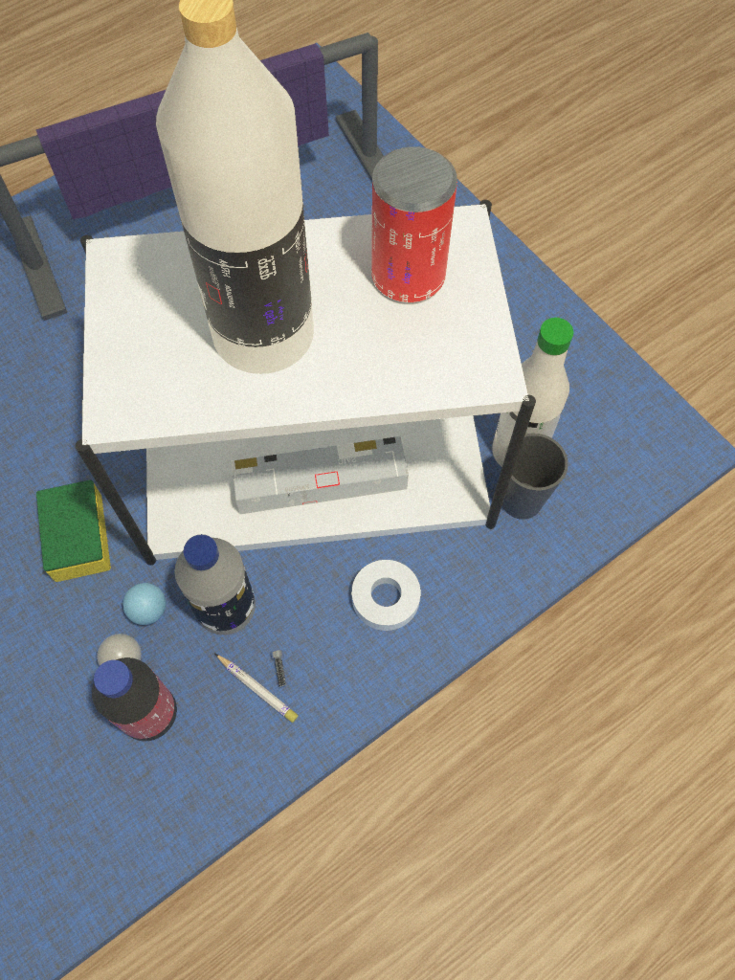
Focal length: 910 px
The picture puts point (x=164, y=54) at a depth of 246.9 cm.
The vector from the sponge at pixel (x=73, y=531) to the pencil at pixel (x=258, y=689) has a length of 25.5 cm.
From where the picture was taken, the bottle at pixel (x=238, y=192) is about 58.0 cm away.
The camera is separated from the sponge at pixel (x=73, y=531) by 95.1 cm.
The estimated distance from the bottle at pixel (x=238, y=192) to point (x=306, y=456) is 42.2 cm.
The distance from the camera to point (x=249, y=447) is 101.9 cm.
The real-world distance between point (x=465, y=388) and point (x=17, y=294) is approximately 64.9 cm.
